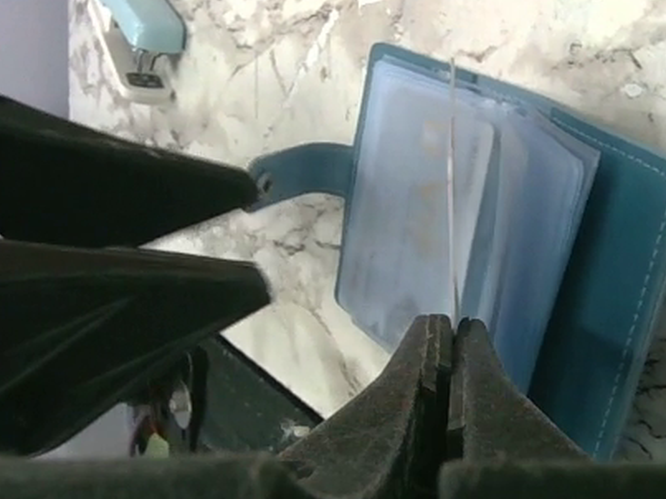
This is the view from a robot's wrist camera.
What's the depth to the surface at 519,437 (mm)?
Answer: 82
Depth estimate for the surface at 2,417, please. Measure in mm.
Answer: 210
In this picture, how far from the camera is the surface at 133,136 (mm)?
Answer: 534
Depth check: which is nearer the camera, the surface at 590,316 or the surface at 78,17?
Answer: surface at 590,316
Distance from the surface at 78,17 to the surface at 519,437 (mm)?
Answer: 650
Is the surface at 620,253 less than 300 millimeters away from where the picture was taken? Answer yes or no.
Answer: yes
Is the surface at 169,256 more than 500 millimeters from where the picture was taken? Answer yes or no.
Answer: no
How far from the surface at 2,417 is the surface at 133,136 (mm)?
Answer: 350
